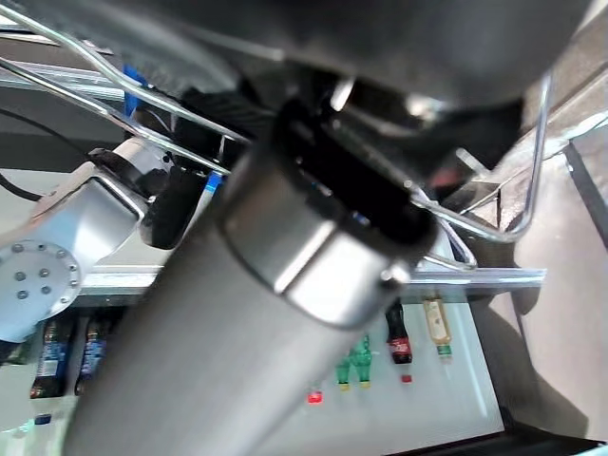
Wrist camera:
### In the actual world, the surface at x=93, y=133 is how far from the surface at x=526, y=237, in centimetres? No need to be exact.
136 cm

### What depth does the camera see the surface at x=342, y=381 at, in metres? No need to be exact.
0.76 m

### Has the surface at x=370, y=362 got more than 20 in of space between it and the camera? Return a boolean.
true

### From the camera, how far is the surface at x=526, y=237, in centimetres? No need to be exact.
100 cm

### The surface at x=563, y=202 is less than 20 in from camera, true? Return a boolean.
false

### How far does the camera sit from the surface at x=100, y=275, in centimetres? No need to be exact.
51 cm

